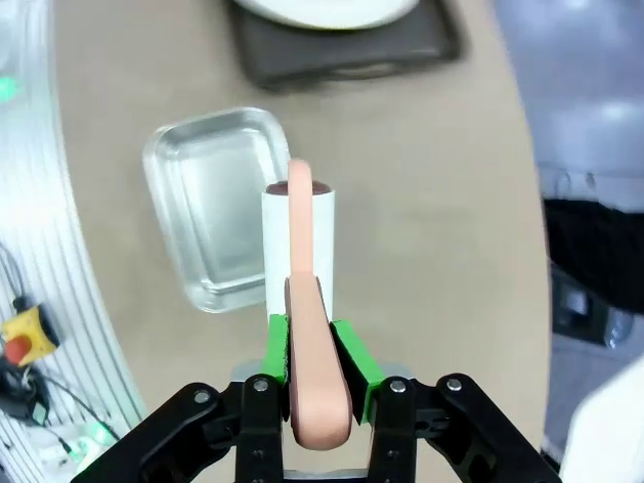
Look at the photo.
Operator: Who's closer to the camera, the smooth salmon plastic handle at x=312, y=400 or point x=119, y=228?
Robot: The smooth salmon plastic handle at x=312, y=400.
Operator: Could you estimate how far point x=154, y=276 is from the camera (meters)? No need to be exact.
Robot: Roughly 0.38 meters from the viewpoint.
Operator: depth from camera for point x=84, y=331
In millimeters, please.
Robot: Close to 505 millimeters.
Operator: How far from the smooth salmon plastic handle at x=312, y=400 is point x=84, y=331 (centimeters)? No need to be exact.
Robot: About 56 centimeters.
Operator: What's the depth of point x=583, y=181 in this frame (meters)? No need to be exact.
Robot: Approximately 1.45 meters.
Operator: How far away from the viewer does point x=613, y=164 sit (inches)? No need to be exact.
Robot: Maybe 58 inches.
